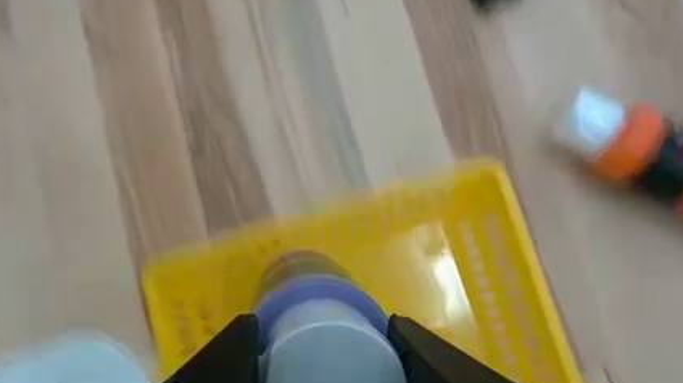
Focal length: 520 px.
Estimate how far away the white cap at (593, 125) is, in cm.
21.7
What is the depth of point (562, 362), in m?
0.190
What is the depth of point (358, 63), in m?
0.272
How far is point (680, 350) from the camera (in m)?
0.239
